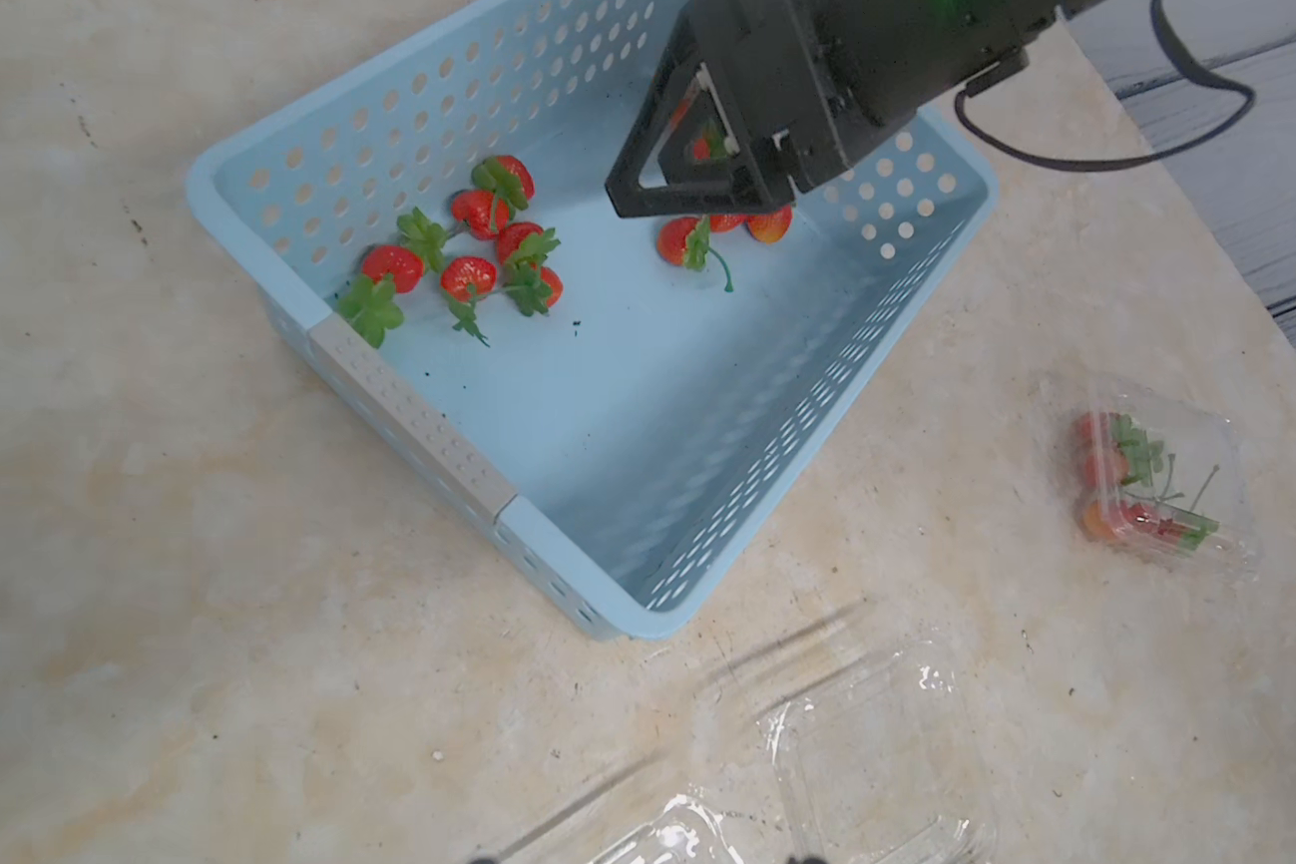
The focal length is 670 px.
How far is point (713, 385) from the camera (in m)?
0.337
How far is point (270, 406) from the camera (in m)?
0.274
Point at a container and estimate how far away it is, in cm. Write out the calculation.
Pixel: (1148, 451)
Edges: (1064, 443), (1250, 510)
Apparent span = sqrt((1250 - 1064)^2 + (510 - 443)^2) = 198 px
Physical span: about 11.5 cm
Depth = focal length * physical span / apparent span = 670 * 11.5 / 198 = 38.9 cm
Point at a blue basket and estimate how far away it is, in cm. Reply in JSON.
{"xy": [617, 438], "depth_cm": 31.2}
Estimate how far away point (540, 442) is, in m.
0.300
